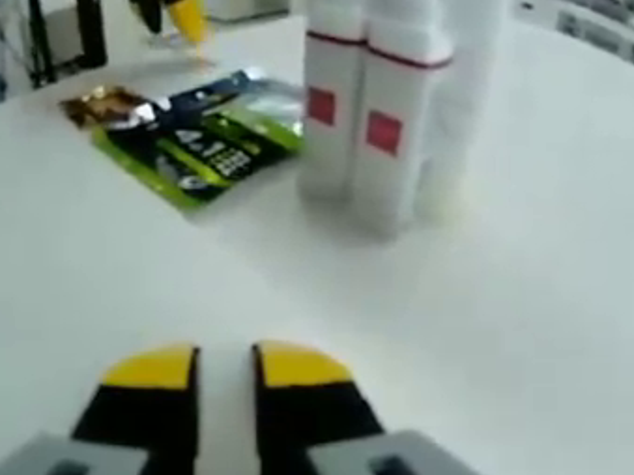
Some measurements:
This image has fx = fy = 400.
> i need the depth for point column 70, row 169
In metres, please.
About 0.198 metres from the camera.
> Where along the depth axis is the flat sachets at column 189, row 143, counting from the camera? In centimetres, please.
The camera is 21.9 centimetres from the flat sachets at column 189, row 143.
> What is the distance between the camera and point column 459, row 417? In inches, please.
It's 4.8 inches away.
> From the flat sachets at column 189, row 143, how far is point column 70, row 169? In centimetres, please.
Looks like 7.7 centimetres.
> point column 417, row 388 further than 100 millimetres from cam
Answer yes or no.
Yes.
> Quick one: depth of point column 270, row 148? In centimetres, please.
22.3 centimetres, roughly.
